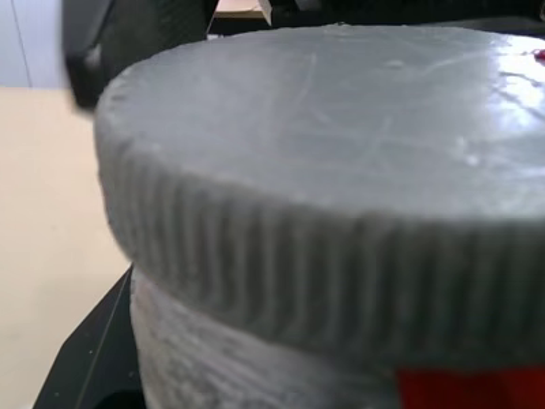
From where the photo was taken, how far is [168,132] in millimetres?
63

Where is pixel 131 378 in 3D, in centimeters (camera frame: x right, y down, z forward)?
(-1.8, 2.2, 6.8)

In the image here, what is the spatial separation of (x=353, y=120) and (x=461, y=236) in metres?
0.021

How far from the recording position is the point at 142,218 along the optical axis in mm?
62

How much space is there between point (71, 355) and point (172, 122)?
0.033 metres

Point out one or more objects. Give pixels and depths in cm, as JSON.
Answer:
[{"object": "ribbed grey lid", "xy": [397, 182], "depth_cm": 5.3}]

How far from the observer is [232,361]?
61 mm

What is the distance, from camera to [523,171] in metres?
0.054

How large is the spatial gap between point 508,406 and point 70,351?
0.178 feet

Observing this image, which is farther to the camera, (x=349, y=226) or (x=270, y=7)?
(x=270, y=7)

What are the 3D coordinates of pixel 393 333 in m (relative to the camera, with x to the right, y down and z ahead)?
(0.012, 0.013, 0.054)

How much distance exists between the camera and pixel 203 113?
0.218 ft

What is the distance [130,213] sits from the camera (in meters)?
0.064

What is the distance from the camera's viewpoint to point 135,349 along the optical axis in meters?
0.071

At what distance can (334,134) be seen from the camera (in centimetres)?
6.0

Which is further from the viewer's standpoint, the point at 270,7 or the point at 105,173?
the point at 270,7
